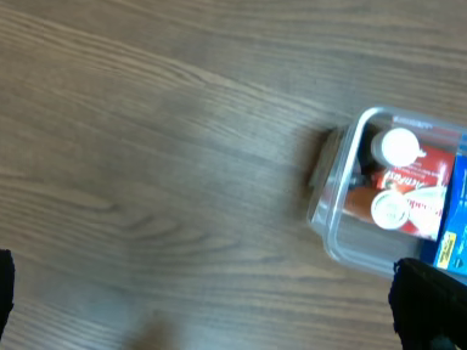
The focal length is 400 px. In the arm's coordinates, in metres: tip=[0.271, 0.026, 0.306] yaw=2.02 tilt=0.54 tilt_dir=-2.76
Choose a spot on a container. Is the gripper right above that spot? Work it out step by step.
Container: at (336, 175)
Where the gripper would land: (187, 189)
Offset right in the picture ≈ 0.129 m
Offset up in the picture ≈ 0.018 m
Picture right, in the arm's axes = (cos(yaw), sin(yaw)) = (cos(2.02), sin(2.02)) = (-0.434, 0.901)
Picture up, in the arm's axes = (-sin(yaw), cos(yaw)) = (-0.901, -0.434)
Move = offset right × picture right + offset up × picture up = 0.129 × (-0.434, 0.901) + 0.018 × (-0.901, -0.434) = (-0.072, 0.108) m
Goal = tip + move = (0.271, 0.026) + (-0.072, 0.108) = (0.199, 0.134) m
Length of the move = √((-0.072)² + 0.108²) = 0.130 m
Lined up (within 0.02 m)? 0.130 ≥ 0.02, so no
